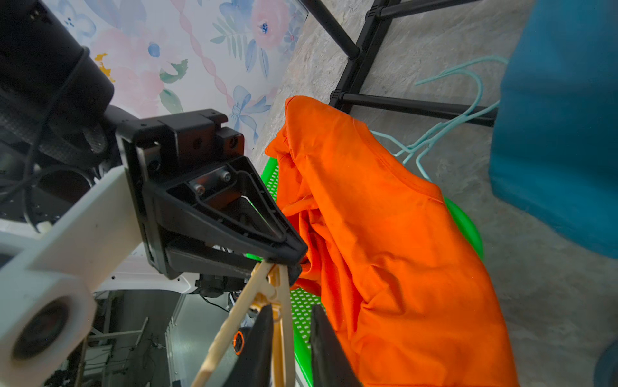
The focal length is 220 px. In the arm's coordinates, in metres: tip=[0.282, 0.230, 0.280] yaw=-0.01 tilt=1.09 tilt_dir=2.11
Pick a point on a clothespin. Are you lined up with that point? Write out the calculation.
Clothespin: at (271, 291)
Spot straight below the gripper: (415, 304)
Gap right in the image ~ -0.014 m
Gap up in the image ~ 0.009 m
Image right, in the arm's axes = (cos(yaw), sin(yaw)) = (cos(-0.01), sin(-0.01)) = (1.000, -0.010)
Image up, in the arm's axes = (-sin(yaw), cos(yaw)) = (0.010, 1.000)
Move = gap right * image right + gap up * image up = -0.014 * (1.000, -0.010) + 0.009 * (0.010, 1.000) = (-0.014, 0.009) m
Goal = tip + move = (0.282, 0.230) + (-0.014, 0.009) = (0.268, 0.239) m
Length of the move = sqrt((-0.014)**2 + 0.009**2) = 0.017 m
Lined up (within 0.02 m)? 0.017 < 0.02, so yes
